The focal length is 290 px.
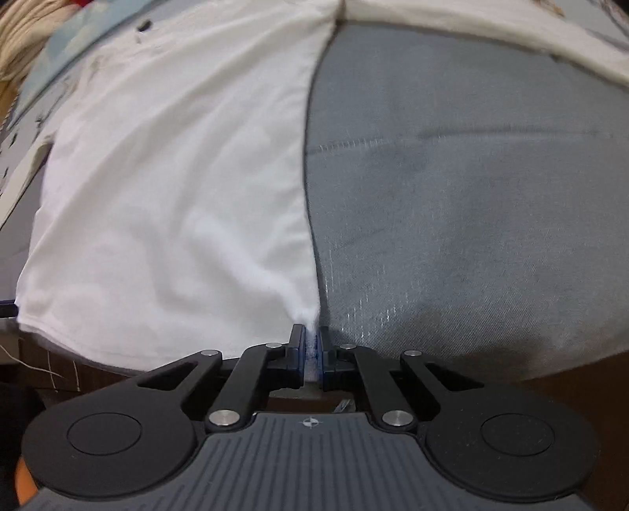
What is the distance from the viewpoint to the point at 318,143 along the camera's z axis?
21.4cm

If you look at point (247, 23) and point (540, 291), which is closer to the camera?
point (540, 291)

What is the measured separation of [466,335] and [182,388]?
0.16 metres

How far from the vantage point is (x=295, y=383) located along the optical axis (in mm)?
93

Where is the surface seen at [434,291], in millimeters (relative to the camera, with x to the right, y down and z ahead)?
(77, 17, 173)

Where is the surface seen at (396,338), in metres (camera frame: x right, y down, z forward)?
(0.051, 0.045, 0.171)

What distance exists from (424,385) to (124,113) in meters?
0.43

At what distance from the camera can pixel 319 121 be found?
0.717 feet

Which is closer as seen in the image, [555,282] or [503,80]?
[555,282]

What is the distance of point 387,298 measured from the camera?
0.586 ft

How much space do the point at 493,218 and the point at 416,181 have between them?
0.198 feet

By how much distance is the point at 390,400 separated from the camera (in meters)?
0.06

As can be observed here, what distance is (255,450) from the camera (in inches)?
1.89

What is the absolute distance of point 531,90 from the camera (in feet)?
0.58

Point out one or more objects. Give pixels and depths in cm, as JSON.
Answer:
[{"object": "shirt", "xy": [177, 177], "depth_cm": 24.3}]

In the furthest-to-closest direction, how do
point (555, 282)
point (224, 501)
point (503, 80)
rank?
1. point (503, 80)
2. point (555, 282)
3. point (224, 501)

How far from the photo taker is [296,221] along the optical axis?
203 mm

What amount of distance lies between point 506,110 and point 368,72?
125 mm
